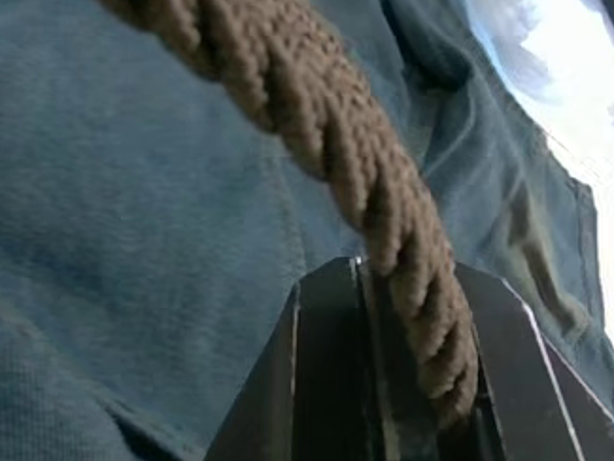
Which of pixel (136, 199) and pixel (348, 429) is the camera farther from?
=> pixel (136, 199)
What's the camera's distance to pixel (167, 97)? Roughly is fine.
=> ~25 cm
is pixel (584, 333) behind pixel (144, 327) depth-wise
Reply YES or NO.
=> YES
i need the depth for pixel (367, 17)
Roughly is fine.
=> ~40 cm
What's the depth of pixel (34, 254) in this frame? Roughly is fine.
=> ~19 cm
